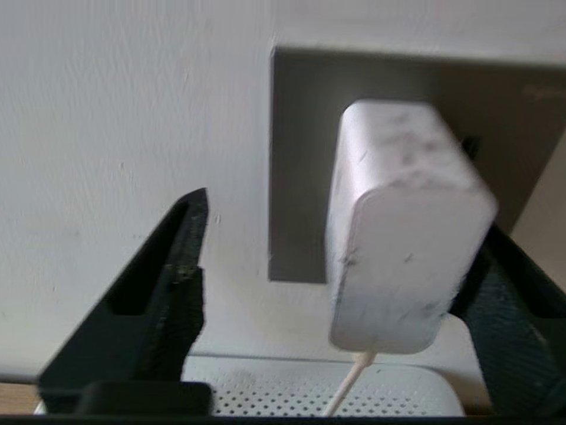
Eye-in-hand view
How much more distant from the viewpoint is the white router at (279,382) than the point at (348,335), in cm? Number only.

8.1

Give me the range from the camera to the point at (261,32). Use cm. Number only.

11.3

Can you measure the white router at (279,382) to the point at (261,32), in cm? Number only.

15.3

